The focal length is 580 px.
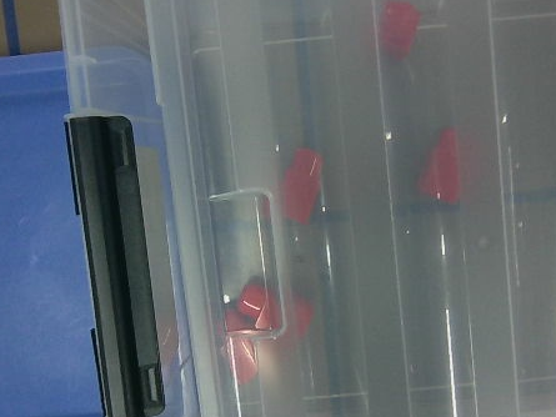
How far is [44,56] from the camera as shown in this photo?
45.7 cm

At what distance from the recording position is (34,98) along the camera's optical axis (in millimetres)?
482

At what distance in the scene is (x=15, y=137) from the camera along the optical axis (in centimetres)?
48.7

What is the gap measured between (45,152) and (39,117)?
2.9cm

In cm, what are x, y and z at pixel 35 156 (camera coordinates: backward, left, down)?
(-48.7, 20.4, -4.4)

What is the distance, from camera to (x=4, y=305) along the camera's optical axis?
499 millimetres

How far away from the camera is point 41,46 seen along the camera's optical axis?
18.74 inches

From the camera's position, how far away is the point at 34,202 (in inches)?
19.31

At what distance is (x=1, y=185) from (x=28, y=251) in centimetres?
6.0

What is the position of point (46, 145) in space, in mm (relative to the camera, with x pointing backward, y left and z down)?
(-485, 194, -53)

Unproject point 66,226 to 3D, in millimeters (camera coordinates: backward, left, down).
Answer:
(-491, 180, 16)

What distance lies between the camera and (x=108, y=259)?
0.978ft

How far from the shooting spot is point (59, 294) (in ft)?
1.628

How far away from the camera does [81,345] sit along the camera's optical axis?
19.64 inches

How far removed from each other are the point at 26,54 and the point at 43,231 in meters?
0.146
